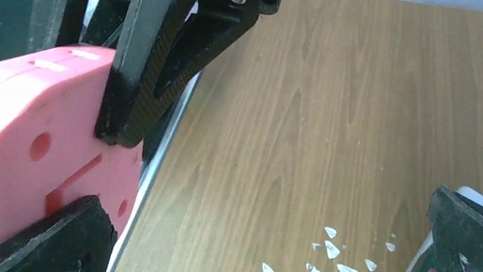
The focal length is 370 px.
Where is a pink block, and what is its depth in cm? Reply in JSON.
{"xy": [36, 157], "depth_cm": 7.1}
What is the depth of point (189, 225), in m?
0.38
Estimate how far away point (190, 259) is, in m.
0.36
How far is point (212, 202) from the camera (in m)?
0.39
